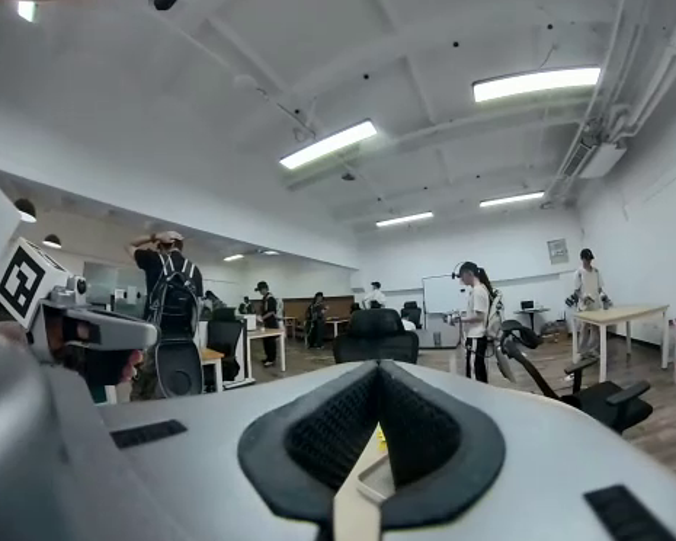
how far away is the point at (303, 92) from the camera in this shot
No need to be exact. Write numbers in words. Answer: two hundred thirty-six centimetres
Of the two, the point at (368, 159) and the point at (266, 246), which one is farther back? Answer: the point at (266, 246)
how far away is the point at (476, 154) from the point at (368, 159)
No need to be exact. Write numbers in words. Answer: one hundred ninety-four centimetres
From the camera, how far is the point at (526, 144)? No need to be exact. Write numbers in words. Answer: two hundred fifty-one centimetres
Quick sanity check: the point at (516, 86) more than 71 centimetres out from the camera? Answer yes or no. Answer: yes
